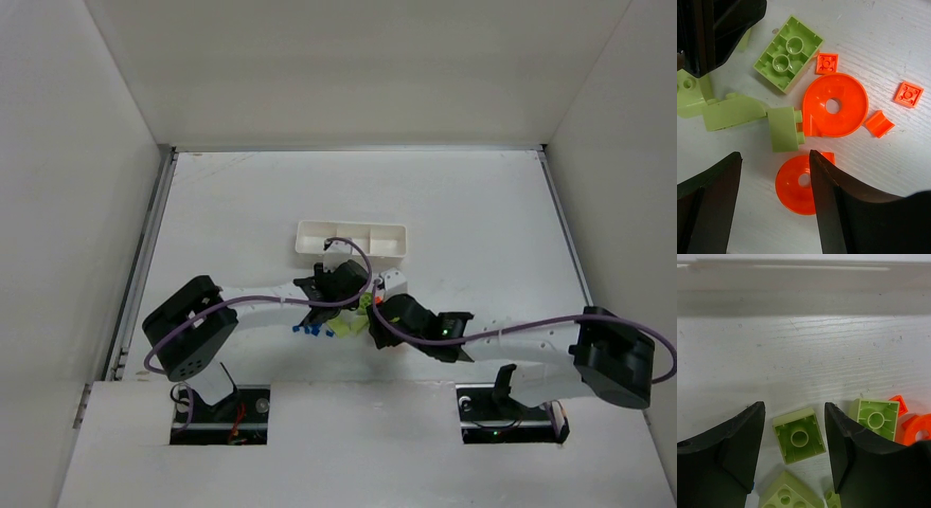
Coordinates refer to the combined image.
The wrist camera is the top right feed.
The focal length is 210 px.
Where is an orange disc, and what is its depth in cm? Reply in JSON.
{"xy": [794, 185], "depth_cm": 17.1}
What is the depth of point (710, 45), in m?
0.10
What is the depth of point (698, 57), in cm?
9.6
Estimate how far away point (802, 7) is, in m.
0.17
